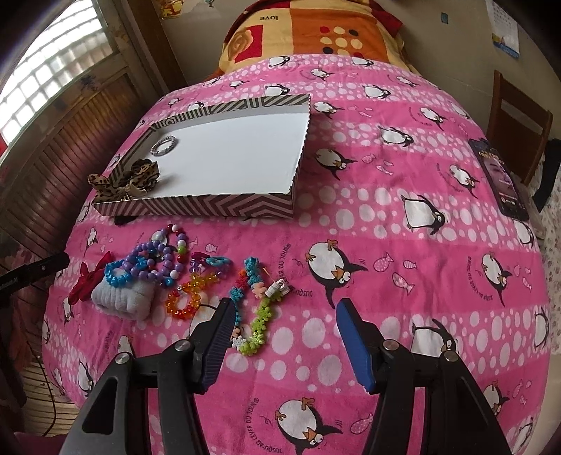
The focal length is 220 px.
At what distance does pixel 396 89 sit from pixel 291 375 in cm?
48.6

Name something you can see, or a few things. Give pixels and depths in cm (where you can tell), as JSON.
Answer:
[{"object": "flower-bead bracelet", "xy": [258, 308]}, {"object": "pink penguin blanket", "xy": [403, 245], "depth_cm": 18.1}]

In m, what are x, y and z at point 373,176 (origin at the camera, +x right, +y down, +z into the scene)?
(0.105, -0.082, 0.223)

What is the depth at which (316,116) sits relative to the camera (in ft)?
0.981

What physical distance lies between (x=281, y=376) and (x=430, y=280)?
153 mm

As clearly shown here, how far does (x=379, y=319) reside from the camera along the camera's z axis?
0.155 m

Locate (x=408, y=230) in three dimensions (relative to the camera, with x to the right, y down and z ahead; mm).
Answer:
(124, -17, 187)

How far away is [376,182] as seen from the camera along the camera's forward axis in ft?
0.716

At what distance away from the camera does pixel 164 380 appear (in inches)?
2.14

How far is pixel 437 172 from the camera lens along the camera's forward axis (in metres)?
0.214

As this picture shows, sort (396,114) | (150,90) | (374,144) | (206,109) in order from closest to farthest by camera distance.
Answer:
(374,144) < (396,114) < (206,109) < (150,90)

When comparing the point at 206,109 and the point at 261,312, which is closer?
the point at 261,312

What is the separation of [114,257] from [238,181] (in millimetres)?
205

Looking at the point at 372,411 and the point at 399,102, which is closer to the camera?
the point at 372,411

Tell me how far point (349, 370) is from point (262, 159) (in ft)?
0.829

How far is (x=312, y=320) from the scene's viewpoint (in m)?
0.165

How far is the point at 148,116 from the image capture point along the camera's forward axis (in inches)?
16.64

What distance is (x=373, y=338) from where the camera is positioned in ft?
0.261
